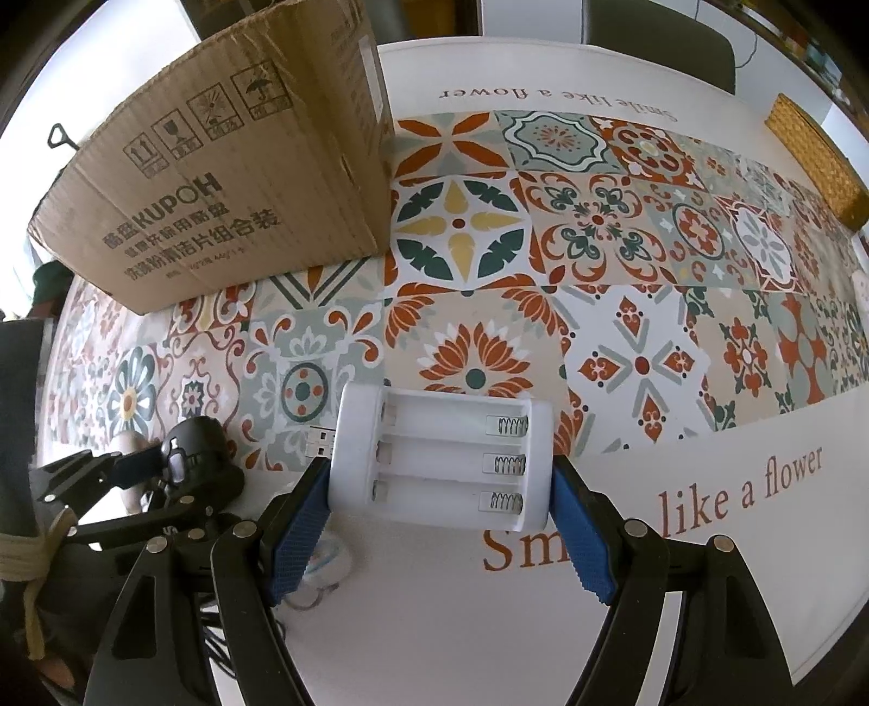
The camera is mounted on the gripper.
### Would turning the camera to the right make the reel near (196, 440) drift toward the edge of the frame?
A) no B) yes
B)

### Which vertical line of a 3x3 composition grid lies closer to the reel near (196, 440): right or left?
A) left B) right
A)

